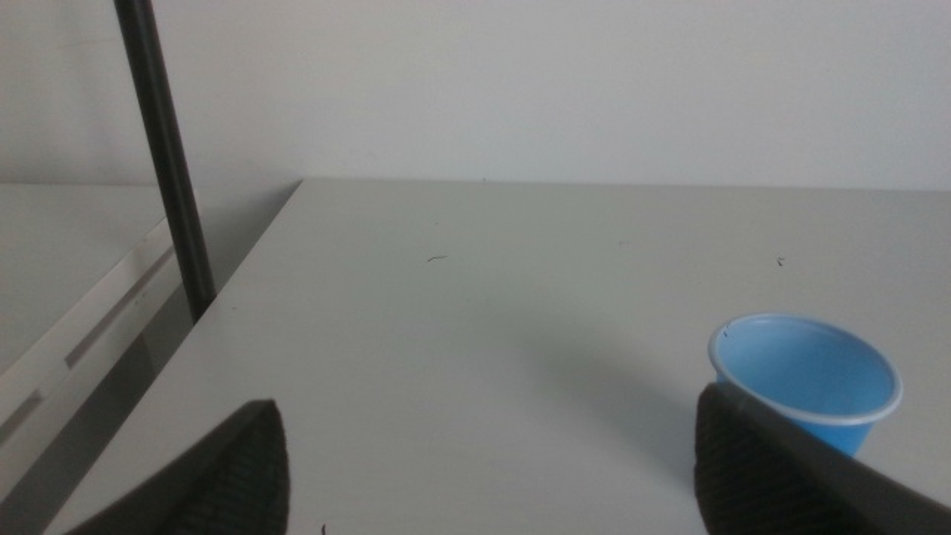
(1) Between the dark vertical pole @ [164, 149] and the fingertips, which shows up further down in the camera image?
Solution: the fingertips
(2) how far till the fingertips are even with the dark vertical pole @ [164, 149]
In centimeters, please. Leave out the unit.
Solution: 32.1
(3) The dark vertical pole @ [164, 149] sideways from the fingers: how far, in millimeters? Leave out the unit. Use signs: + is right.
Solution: -196
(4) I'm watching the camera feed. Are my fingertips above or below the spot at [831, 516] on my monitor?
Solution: above
